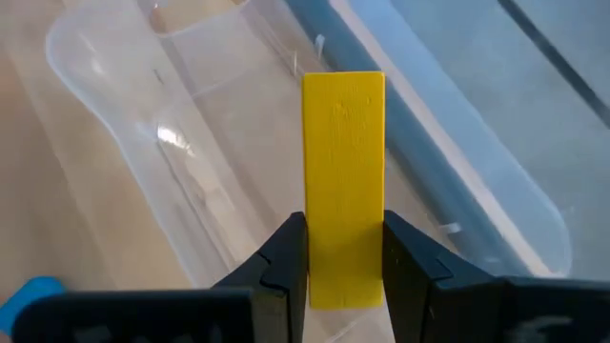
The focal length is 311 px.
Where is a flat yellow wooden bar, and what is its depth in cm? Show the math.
Location: (344, 180)
Edges: (342, 72), (342, 308)
Apparent span = 308 − 72 = 236 px
True span ≈ 7.2 cm
Distance = focal length × true span / apparent span = 311 × 7.2 / 236 = 9.5 cm
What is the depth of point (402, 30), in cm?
23.9
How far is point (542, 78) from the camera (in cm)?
24.1
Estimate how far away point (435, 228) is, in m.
0.196
